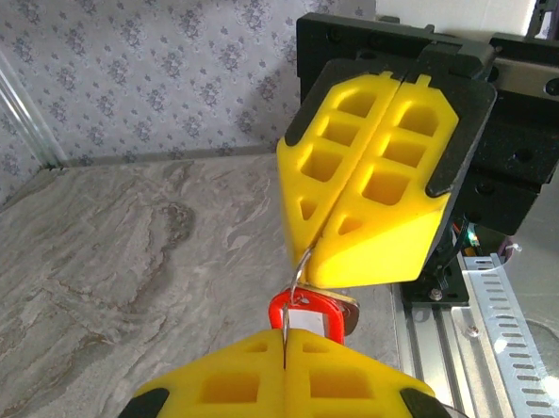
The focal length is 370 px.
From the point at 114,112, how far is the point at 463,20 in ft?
2.59

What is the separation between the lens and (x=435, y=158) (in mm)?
97

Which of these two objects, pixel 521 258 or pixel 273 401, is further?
pixel 521 258

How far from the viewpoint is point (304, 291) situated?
99 mm

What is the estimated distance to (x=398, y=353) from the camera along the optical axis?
372mm

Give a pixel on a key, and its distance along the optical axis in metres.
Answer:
[351, 314], 0.108 metres

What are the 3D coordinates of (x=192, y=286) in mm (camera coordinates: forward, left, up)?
(481, 113, -102)

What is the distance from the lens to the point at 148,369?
0.40 m

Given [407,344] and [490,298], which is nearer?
[407,344]

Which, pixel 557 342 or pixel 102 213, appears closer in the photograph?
pixel 557 342

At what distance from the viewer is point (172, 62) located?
69.8cm

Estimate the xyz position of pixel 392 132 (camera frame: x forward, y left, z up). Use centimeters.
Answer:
(10.4, -3.2, 2.1)

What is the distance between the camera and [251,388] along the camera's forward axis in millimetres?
72

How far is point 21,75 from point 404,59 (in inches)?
34.65

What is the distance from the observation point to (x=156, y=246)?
554 mm

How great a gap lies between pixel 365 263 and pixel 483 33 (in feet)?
0.31

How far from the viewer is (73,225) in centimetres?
62.6

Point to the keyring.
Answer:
[310,307]

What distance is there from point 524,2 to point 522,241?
1.374 feet
